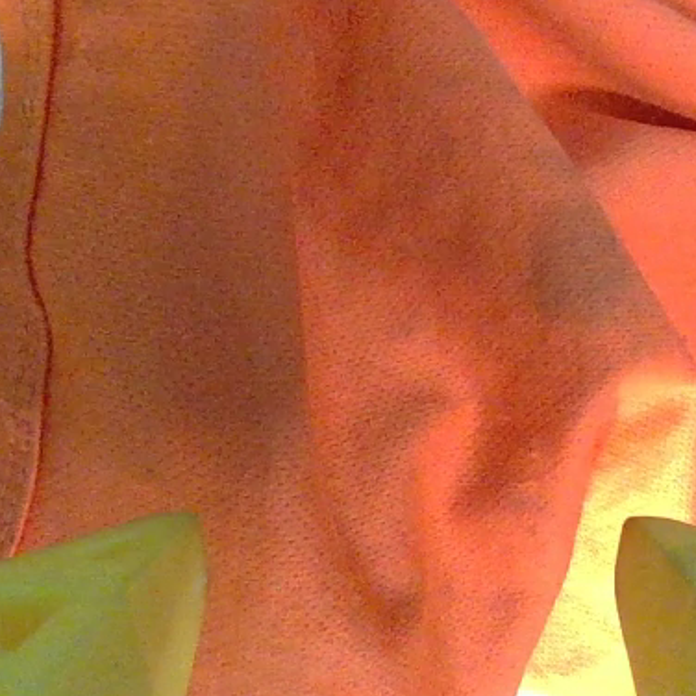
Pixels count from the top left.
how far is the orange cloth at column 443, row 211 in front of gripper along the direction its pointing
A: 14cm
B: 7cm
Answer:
B: 7cm
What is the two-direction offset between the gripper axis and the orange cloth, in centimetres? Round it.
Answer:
Right by 1cm, then up by 2cm
